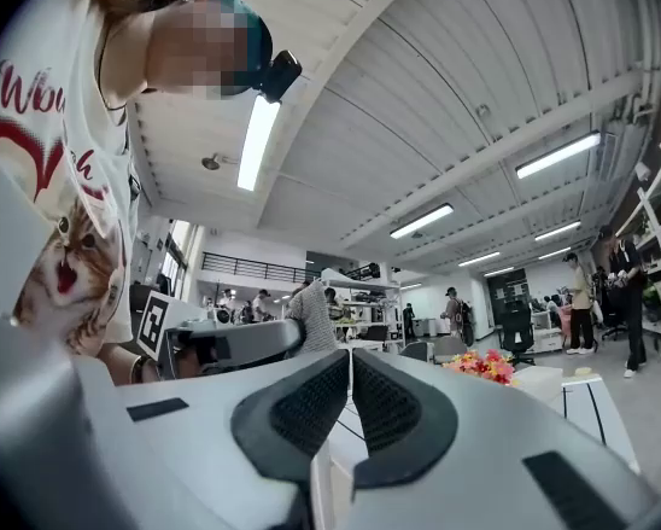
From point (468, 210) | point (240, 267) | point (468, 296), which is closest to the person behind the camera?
point (468, 210)

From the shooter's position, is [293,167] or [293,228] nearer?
[293,167]

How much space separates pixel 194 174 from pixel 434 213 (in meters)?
3.609

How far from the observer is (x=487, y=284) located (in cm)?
473.9

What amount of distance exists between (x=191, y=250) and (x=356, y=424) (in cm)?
861.0

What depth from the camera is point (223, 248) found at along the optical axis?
630.5cm

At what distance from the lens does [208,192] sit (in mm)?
2634

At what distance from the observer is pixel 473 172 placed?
5.717 ft

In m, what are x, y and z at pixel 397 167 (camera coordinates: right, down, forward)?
(0.858, -1.291, 2.108)

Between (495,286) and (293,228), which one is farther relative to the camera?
(495,286)

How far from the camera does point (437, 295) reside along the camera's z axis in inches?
189.69

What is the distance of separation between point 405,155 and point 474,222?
8.516 ft

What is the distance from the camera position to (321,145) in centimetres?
189.1

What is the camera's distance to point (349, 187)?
8.459 feet

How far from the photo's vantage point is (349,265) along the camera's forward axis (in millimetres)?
6402

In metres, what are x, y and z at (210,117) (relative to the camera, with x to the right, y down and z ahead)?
(-1.320, -1.532, 1.450)

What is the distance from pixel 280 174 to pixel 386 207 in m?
1.831

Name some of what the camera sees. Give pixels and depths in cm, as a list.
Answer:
- flowers [483, 366]: 29.1 cm
